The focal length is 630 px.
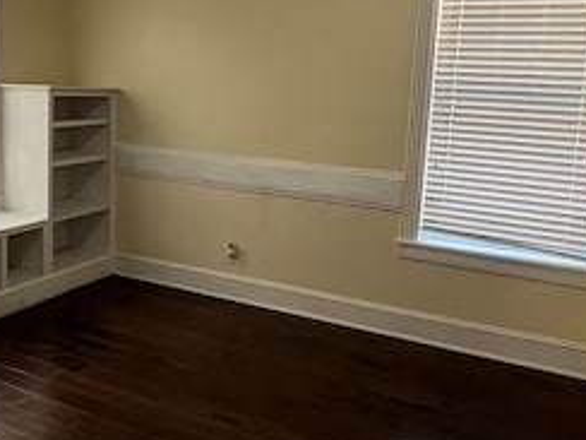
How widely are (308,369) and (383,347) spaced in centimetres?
53

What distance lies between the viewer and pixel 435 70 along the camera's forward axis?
343 cm

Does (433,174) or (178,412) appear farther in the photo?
(433,174)

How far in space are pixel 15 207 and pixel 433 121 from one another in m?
2.65

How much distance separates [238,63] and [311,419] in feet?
7.11

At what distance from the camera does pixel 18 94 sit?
3782mm

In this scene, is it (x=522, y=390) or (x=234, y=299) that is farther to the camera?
(x=234, y=299)

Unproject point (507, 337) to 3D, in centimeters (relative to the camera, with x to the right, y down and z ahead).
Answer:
(111, 61, 349)

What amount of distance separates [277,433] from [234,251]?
1.64 m

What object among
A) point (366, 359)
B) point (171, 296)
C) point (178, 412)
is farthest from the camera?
point (171, 296)

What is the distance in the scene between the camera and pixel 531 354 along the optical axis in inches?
136

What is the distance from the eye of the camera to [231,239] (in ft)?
13.5

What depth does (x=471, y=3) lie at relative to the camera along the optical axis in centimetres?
330

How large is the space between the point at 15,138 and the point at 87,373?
1.70m

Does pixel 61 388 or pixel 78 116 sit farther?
pixel 78 116

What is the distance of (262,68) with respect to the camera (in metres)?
3.80

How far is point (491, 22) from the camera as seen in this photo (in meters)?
3.28

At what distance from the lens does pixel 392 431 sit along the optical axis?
2755 millimetres

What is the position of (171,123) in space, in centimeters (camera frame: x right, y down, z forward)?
(-84, -66, 416)

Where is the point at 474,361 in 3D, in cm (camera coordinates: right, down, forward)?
(93, 73, 348)

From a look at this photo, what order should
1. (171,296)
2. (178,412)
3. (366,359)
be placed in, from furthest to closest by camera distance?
(171,296), (366,359), (178,412)

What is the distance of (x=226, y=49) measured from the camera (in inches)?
153

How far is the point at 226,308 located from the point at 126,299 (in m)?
0.67
